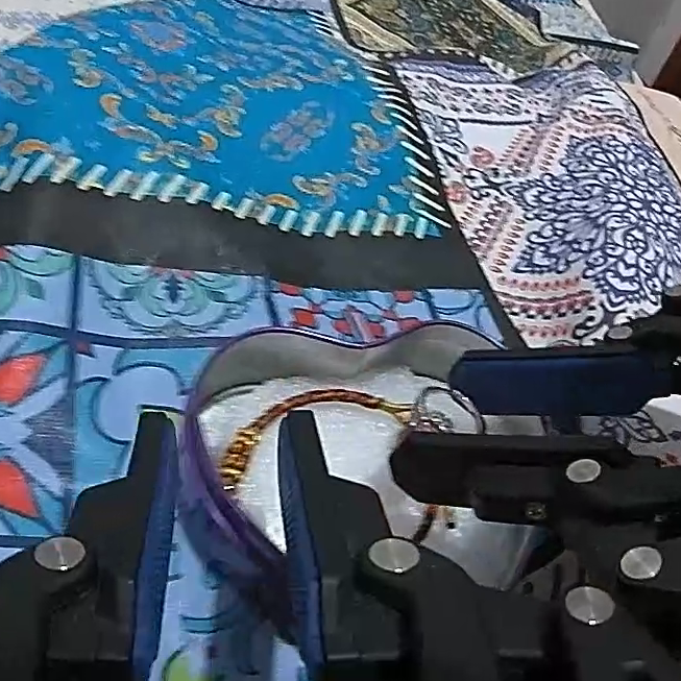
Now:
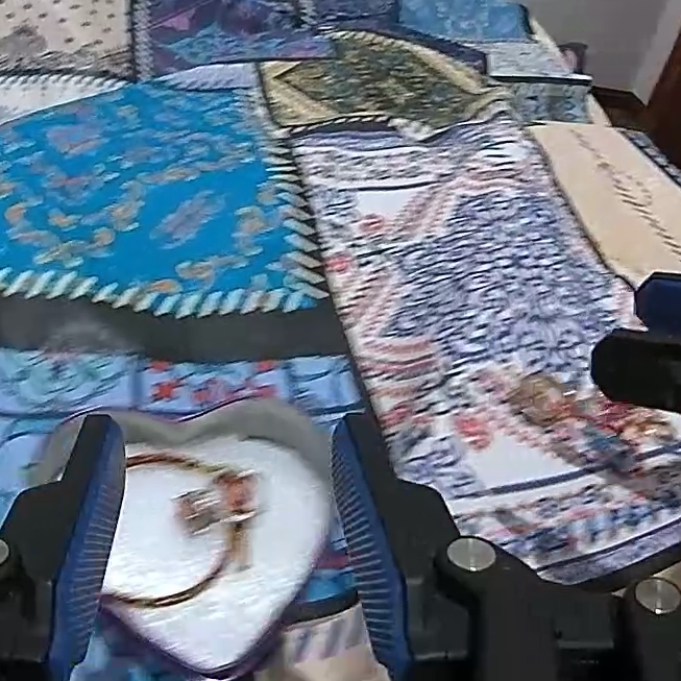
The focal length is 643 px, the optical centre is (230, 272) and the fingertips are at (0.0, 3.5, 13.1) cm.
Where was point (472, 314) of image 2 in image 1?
[620, 252]
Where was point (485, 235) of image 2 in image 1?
[610, 176]
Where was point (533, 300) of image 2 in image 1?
[667, 245]
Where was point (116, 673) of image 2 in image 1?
[287, 667]
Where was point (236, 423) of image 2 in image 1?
[406, 355]
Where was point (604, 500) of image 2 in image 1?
out of view
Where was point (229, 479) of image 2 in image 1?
[419, 422]
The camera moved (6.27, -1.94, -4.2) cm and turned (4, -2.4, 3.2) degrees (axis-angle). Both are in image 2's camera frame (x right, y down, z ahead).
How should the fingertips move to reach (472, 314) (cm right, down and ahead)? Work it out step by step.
In image 1: (620, 252)
Lens distortion: too large to triangulate
Depth: about 26.0 cm
Right of the camera: about 10.4 cm
Down from the camera: about 1.8 cm
From the fingertips = (right, down, depth) - fingertips = (10.4, 1.8, 26.0) - (0.0, 3.5, 13.1) = (10.4, -1.7, 12.9) cm
Between the fingers? no
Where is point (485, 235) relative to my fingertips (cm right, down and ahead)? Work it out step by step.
In image 1: (610, 176)
Lens distortion: too large to triangulate
Depth: about 30.2 cm
Right of the camera: about 12.7 cm
Down from the camera: about -1.9 cm
From the fingertips = (right, down, depth) - fingertips = (12.7, -1.9, 30.2) - (0.0, 3.5, 13.1) = (12.7, -5.4, 17.1) cm
Between the fingers? no
